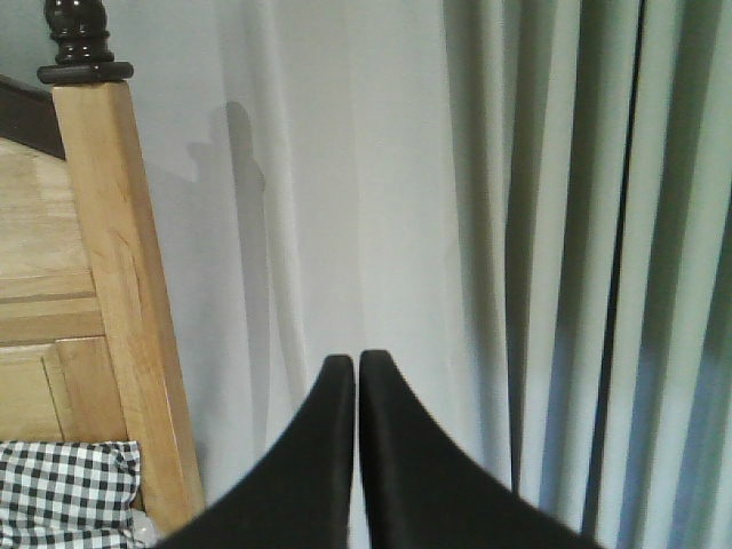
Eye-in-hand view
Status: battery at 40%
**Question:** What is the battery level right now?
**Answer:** The battery is at 40%.

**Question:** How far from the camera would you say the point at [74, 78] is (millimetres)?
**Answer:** Maybe 579 millimetres.

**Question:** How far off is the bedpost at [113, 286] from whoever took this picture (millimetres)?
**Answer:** Its depth is about 658 millimetres.

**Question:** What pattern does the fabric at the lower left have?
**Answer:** Black and white checks

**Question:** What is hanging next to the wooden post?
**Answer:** A pale curtain hangs next to the wooden post.

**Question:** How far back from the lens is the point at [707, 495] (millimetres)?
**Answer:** The camera is 1039 millimetres from the point at [707, 495].

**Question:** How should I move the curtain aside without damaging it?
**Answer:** Grip the edge of the fabric gently and slide it sideways rather than pulling it down.

